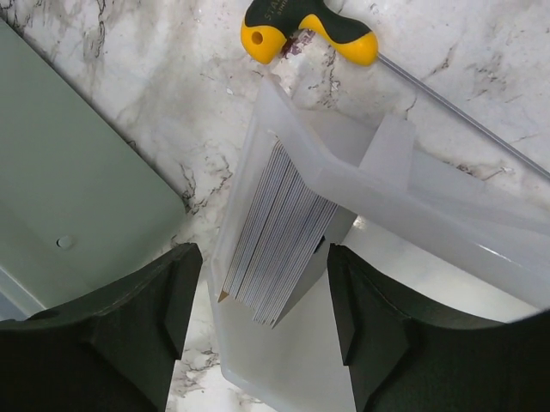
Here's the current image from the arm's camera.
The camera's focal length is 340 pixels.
Quick one: fingertip distance to the cards at (277, 236) (centimeters)? Digits only. 1.9
